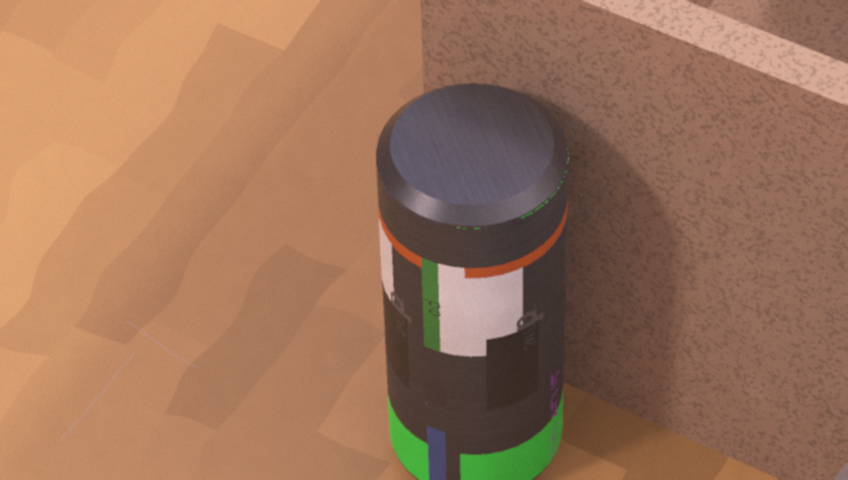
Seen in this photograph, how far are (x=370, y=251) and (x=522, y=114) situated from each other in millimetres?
156

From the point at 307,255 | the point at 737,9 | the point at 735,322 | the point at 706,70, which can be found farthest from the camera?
the point at 737,9

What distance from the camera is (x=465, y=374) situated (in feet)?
2.779

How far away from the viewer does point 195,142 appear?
0.995 m

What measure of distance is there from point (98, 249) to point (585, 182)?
0.632 feet

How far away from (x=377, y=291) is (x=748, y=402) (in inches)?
5.34

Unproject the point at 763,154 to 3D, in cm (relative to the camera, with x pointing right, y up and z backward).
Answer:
(9.2, 2.3, -80.0)

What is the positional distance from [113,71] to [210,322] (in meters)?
0.118

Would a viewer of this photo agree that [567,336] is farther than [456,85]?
Yes

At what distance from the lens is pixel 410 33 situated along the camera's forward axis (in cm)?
102.6

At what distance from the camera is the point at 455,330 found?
83.2 centimetres

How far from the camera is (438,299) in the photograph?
0.824 meters

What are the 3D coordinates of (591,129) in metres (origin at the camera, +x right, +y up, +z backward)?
(0.047, 0.031, -0.832)

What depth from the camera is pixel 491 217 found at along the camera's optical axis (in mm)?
797

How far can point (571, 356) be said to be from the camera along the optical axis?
0.914 metres

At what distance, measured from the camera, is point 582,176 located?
33.41 inches

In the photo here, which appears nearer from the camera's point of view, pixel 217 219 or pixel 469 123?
pixel 469 123
